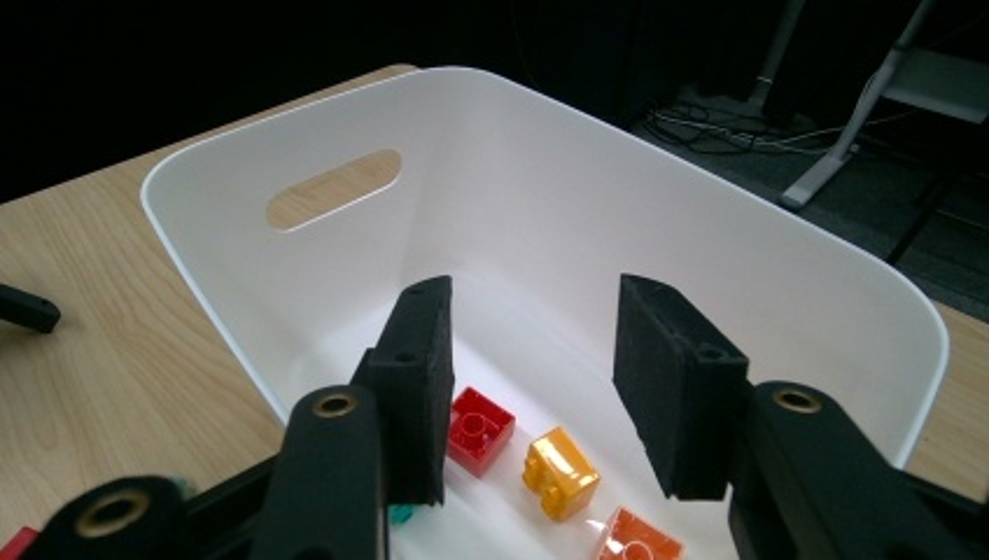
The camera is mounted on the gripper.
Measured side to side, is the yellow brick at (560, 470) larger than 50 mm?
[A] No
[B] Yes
A
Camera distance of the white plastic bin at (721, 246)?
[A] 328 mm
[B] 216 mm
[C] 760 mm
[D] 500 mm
B
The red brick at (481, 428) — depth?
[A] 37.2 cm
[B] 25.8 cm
B
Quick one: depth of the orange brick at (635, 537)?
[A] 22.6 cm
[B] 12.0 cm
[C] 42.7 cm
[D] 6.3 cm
A
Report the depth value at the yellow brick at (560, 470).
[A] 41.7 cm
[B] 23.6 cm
B
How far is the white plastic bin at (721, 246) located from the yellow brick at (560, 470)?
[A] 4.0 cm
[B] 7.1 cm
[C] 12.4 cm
C
